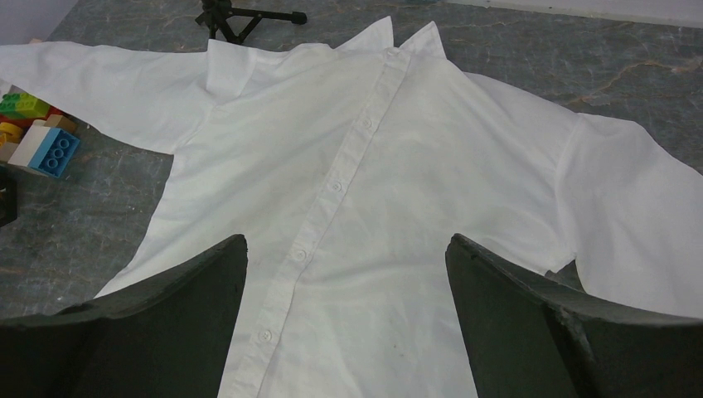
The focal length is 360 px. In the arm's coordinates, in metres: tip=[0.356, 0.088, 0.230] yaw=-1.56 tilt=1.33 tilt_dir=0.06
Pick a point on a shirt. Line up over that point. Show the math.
Shirt: at (357, 151)
Going straight down, the gripper lands at: (391, 311)
Offset right in the picture ≈ -0.027 m
Offset up in the picture ≈ 0.169 m
Picture right, in the arm's axes = (cos(yaw), sin(yaw)) = (cos(-1.56), sin(-1.56)) = (0.011, -1.000)
Picture up, in the arm's axes = (-sin(yaw), cos(yaw)) = (1.000, 0.011)
Move = offset right · picture right + offset up · picture up = -0.027 · (0.011, -1.000) + 0.169 · (1.000, 0.011) = (0.169, 0.029) m
Target = tip + move = (0.356, 0.088) + (0.169, 0.029) = (0.525, 0.117) m
Length of the move = √(0.169² + 0.029²) = 0.171 m
Already lined up (within 0.02 m)? 0.171 ≥ 0.02, so no
